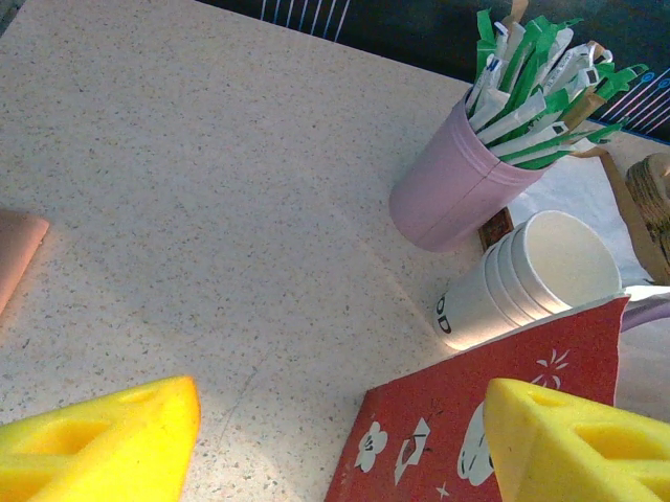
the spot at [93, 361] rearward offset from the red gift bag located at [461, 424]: 0.132m.
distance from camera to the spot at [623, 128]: 0.751m.
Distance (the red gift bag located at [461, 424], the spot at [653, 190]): 0.542m.
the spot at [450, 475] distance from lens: 0.179m.
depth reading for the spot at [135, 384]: 0.323m.
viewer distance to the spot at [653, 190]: 0.547m.
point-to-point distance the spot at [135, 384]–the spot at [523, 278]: 0.310m.
